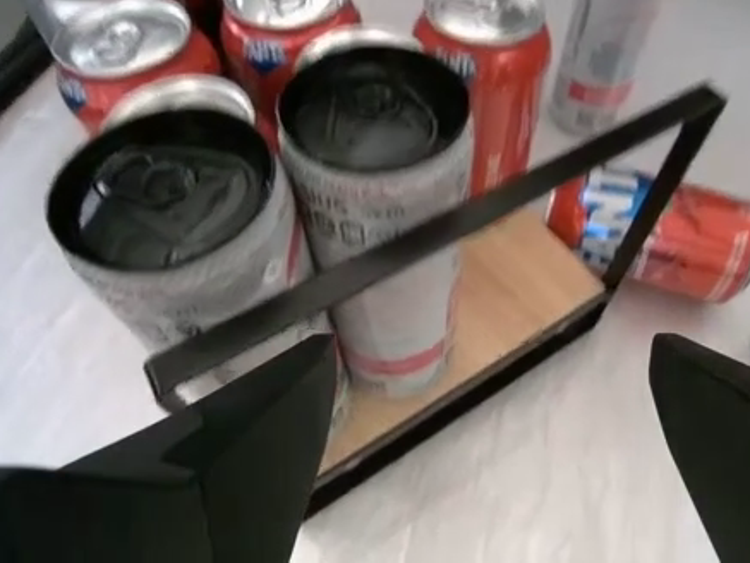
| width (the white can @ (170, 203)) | 51 mm. |
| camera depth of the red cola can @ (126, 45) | 222 mm. |
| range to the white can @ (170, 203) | 133 mm. |
